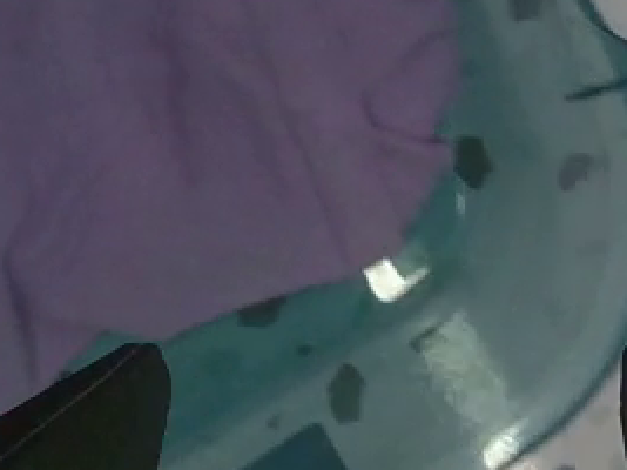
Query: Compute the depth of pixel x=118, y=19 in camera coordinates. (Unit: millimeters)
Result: 270 millimeters
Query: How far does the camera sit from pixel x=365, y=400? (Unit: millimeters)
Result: 318 millimeters
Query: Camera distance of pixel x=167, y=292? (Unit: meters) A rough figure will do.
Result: 0.29 meters
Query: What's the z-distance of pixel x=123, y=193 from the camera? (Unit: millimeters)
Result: 276 millimeters
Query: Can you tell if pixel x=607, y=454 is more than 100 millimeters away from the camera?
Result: Yes
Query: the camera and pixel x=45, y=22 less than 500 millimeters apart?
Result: Yes
